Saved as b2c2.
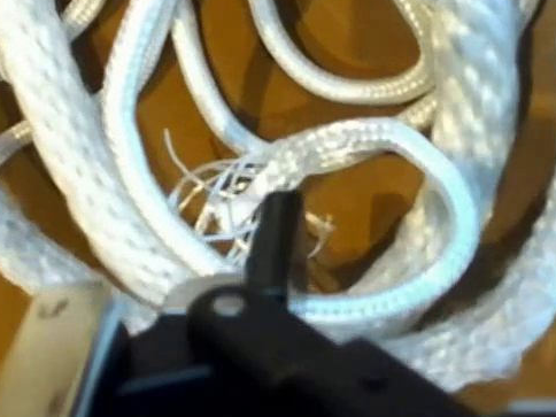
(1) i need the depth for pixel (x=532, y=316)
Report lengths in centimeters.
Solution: 18.2 cm
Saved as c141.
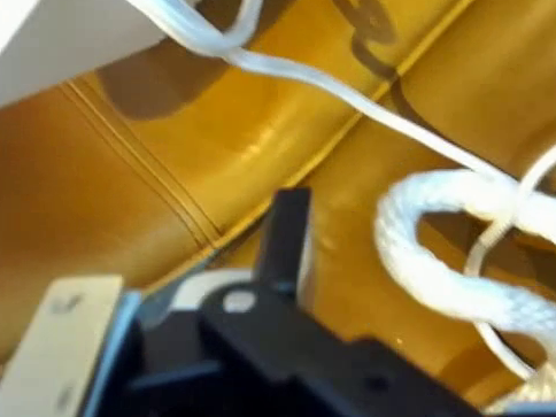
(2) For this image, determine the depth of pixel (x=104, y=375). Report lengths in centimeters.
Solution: 10.7 cm
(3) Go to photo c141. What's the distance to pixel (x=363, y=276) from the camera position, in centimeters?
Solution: 43.1 cm
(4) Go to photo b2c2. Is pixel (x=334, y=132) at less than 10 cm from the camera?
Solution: no
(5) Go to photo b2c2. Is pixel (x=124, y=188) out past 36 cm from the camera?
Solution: no
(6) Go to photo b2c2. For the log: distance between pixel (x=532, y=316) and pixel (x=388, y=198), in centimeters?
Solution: 4.5 cm
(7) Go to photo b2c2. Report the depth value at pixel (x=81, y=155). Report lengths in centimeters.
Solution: 20.8 cm
